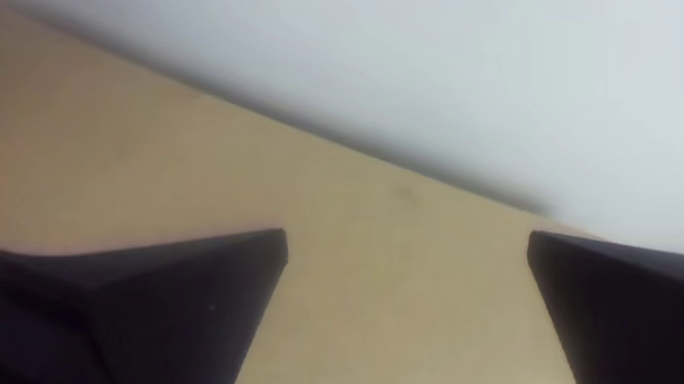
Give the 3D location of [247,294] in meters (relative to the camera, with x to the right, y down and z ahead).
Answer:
(-0.023, 0.025, 0.094)

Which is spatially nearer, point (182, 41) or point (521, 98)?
point (521, 98)

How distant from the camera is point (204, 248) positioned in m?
0.079

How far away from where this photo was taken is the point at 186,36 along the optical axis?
582 mm

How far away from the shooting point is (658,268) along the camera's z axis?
0.052 m

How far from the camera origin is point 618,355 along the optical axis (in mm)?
60

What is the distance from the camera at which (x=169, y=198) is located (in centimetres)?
37.6

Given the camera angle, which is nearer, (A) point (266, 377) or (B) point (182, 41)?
(A) point (266, 377)

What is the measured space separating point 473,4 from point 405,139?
0.749 ft

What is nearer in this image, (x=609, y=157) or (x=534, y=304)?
(x=534, y=304)

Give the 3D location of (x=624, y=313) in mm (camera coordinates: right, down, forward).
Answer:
(51, 25, 59)

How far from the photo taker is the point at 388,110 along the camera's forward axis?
56.3 centimetres

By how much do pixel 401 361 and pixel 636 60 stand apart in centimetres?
45.5

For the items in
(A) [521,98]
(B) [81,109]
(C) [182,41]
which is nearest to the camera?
(B) [81,109]

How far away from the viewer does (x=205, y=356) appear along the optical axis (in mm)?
76

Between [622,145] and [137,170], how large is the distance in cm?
63.0

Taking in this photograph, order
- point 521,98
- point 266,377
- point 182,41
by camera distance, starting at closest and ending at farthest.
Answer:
point 266,377, point 521,98, point 182,41

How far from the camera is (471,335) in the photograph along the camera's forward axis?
33.9 centimetres

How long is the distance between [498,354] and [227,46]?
543 mm

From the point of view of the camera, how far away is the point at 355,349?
314 millimetres

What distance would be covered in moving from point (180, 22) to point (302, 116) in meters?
0.254

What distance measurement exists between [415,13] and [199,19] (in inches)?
13.08

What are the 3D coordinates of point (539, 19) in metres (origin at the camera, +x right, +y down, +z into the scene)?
(0.234, -0.206, 0.409)
